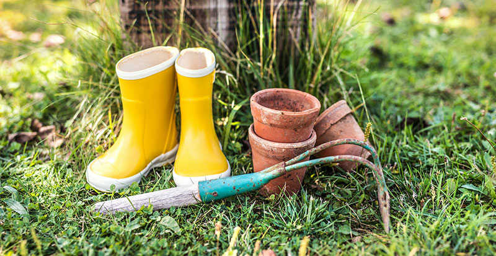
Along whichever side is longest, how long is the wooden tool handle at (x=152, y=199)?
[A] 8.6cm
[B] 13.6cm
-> B
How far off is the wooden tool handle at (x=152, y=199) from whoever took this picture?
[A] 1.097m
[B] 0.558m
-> B
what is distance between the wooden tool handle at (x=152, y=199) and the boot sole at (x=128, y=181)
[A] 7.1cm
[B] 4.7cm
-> A
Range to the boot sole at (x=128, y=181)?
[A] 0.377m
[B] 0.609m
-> B
